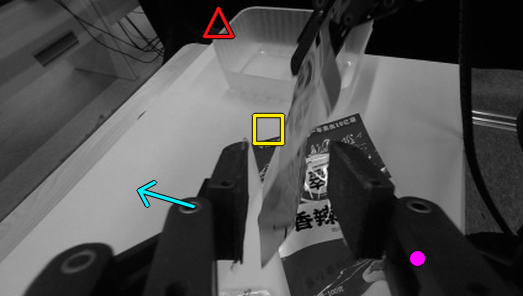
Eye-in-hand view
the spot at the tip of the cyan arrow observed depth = 38 cm
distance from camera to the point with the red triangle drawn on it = 154 cm
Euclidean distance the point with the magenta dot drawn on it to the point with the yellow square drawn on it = 37 cm
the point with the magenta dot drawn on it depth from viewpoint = 6 cm
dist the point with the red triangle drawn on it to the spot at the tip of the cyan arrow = 140 cm
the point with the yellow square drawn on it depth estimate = 42 cm
